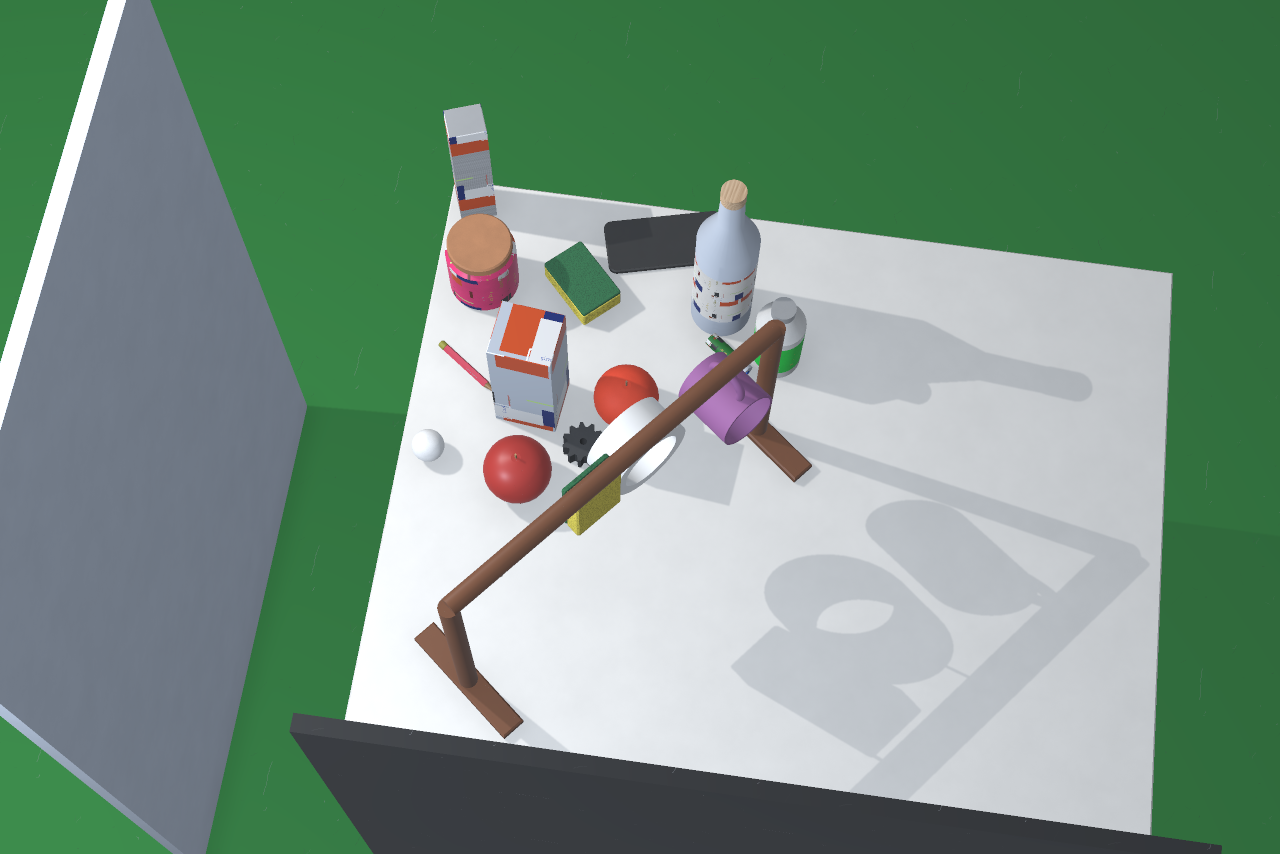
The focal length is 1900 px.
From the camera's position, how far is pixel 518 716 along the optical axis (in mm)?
2189

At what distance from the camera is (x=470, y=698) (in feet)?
7.206

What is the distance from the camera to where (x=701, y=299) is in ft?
7.610

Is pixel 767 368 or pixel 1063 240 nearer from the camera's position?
pixel 767 368

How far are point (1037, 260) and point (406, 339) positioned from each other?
1314 mm

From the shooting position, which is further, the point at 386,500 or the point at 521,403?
the point at 386,500

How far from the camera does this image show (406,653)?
2228 mm

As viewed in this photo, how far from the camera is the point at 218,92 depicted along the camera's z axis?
3.556 metres

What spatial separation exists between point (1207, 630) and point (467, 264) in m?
1.549

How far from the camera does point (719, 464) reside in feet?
7.621

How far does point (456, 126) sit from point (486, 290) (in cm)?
20.8

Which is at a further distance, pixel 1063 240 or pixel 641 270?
pixel 1063 240

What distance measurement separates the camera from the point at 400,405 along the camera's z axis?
3.318 metres

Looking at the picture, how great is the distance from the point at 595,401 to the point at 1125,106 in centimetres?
169.0

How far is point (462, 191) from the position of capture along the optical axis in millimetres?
2376

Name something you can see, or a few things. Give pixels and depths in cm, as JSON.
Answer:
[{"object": "jar", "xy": [482, 261], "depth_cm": 230.5}, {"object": "box", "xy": [470, 160], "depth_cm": 231.2}]

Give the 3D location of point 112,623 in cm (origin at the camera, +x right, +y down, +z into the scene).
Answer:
(-66.1, 24.6, 237.7)

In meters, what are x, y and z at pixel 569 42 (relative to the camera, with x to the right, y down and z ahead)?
(-0.134, -0.731, 3.607)
